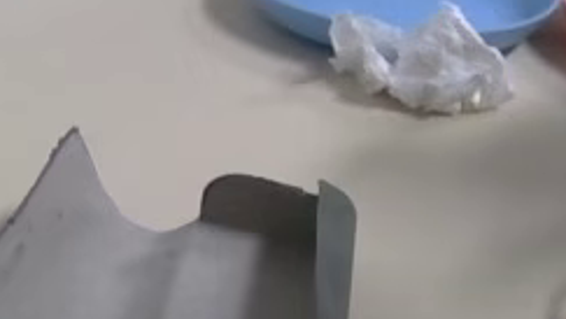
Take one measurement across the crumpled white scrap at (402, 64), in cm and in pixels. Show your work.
Physical span: about 8.1 cm
Edge pixels: (337, 71), (499, 54)
Apparent span = sqrt((499 - 337)^2 + (71 - 54)^2) = 163 px
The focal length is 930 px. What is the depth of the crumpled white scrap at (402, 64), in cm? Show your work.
Depth = focal length * physical span / apparent span = 930 * 8.1 / 163 = 46.2 cm
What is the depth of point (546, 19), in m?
0.521
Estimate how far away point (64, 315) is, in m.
0.306
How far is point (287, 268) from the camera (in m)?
0.331
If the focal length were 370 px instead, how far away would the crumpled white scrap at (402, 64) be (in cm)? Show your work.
Depth = focal length * physical span / apparent span = 370 * 8.1 / 163 = 18.4 cm
